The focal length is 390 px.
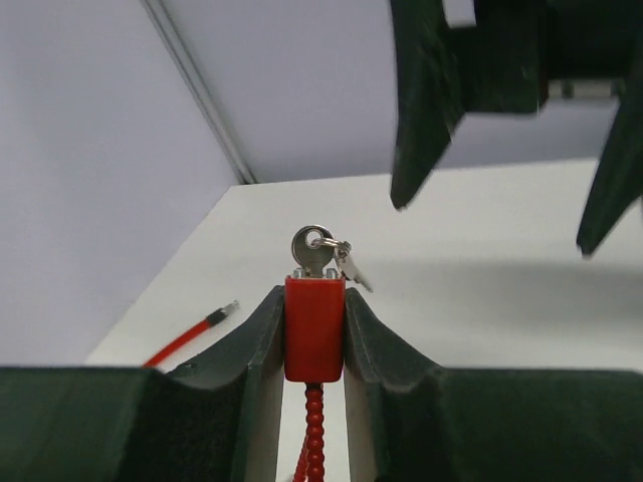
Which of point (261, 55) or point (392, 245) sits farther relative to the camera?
point (261, 55)

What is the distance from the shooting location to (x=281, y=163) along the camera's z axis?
82.4 centimetres

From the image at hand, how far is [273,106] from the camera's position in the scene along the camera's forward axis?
2.403ft

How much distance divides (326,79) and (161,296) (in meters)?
0.451

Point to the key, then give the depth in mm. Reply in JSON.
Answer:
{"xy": [310, 247], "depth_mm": 126}

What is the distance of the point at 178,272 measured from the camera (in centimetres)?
66.9

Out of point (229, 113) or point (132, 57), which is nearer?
point (132, 57)

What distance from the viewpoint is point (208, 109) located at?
2.521ft

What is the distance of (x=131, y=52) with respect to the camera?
633 millimetres

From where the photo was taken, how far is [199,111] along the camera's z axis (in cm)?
76.7

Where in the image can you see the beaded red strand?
[314, 422]

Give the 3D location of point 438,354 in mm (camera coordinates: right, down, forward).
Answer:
(117, 110, 395)

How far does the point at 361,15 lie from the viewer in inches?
22.26

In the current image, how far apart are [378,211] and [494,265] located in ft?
0.673

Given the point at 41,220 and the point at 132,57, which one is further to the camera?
the point at 132,57

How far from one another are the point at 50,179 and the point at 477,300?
576mm

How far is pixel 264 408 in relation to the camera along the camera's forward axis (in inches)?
3.33

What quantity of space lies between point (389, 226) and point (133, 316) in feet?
1.397

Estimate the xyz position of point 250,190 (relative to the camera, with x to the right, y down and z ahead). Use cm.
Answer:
(-14.9, -11.4, 80.2)
